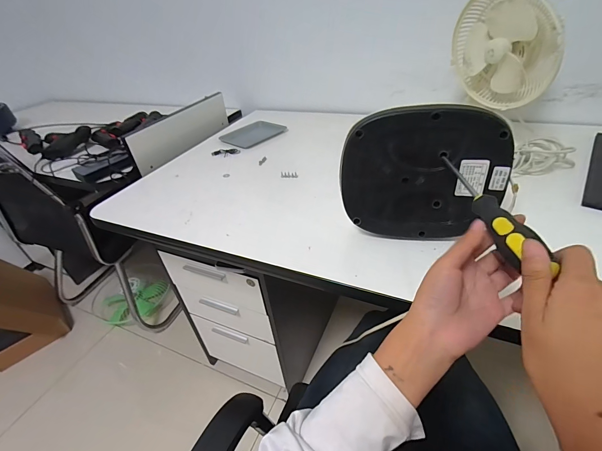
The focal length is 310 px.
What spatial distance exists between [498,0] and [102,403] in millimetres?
1655

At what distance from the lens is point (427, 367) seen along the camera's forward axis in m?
0.259

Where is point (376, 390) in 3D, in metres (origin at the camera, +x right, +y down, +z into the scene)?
(0.064, 0.140, 0.262)

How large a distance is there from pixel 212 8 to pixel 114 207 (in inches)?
70.16

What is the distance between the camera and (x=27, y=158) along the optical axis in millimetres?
1025

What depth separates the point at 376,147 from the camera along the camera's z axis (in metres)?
0.418

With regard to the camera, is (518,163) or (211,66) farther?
(211,66)

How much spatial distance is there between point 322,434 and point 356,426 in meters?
0.031

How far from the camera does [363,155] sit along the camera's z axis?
42.5cm

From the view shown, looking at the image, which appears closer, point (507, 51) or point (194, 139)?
point (507, 51)

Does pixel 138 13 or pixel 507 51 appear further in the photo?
pixel 138 13

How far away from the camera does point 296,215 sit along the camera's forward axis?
0.581 meters

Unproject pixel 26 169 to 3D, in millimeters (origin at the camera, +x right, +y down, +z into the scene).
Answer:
(-704, -144, 790)

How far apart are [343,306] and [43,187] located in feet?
3.455

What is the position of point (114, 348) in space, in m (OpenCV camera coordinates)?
(-0.744, 0.490, 1.229)

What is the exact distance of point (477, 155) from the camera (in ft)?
1.315

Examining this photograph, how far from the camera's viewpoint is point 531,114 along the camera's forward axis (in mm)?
771

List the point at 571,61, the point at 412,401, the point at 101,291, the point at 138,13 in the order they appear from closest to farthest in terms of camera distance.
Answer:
the point at 412,401 < the point at 571,61 < the point at 101,291 < the point at 138,13

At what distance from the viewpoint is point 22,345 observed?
1.174 m

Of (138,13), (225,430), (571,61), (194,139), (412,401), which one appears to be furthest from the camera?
(138,13)

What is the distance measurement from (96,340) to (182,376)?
367mm

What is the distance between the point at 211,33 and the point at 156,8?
332 millimetres

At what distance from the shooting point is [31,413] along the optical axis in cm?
106.0
